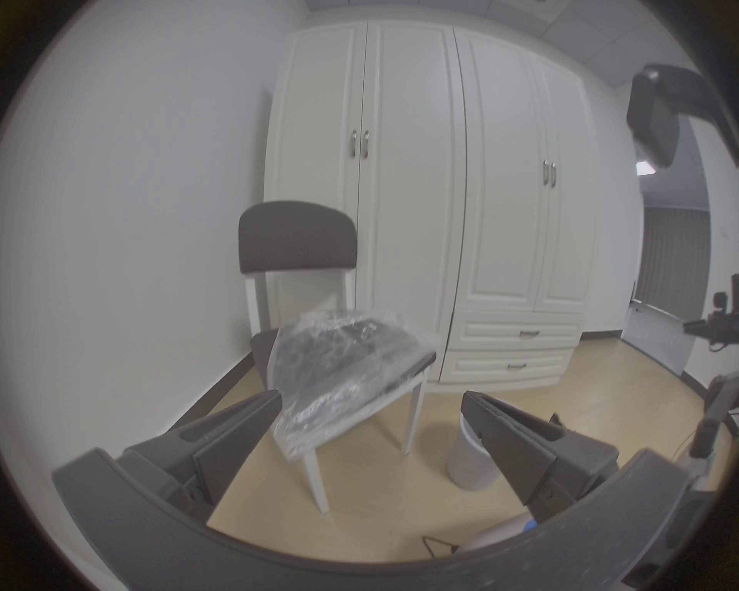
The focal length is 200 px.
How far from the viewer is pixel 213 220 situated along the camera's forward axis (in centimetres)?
68.7

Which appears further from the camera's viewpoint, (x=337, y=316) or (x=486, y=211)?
(x=486, y=211)

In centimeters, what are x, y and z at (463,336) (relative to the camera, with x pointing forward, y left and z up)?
(78.9, -40.3, -16.9)

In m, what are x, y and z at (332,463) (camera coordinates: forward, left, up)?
(0.539, 0.122, -0.557)

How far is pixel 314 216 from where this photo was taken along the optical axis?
57.8 cm

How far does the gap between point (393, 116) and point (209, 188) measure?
785 mm

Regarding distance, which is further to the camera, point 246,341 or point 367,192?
point 246,341

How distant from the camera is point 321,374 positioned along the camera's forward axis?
318mm

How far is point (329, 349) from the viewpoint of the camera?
414 millimetres

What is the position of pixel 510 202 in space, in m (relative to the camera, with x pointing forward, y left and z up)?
(0.634, -0.557, 0.368)

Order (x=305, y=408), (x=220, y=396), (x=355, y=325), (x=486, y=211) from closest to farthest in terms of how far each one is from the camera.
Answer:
(x=305, y=408) < (x=355, y=325) < (x=486, y=211) < (x=220, y=396)

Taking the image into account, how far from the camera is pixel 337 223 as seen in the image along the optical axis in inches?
24.98

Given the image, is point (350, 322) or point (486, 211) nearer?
point (350, 322)

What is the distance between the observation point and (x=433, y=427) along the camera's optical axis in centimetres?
70.0

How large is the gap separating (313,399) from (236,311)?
0.863 meters

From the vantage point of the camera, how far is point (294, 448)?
0.200 m

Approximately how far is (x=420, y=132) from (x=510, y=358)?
3.430 ft

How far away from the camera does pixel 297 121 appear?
2.012ft

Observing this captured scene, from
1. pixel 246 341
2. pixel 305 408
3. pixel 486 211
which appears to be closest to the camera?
pixel 305 408

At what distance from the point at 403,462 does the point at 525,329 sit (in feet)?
2.464

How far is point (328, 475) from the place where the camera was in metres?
0.494

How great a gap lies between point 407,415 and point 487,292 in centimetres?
61.7

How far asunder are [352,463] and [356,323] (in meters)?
0.490
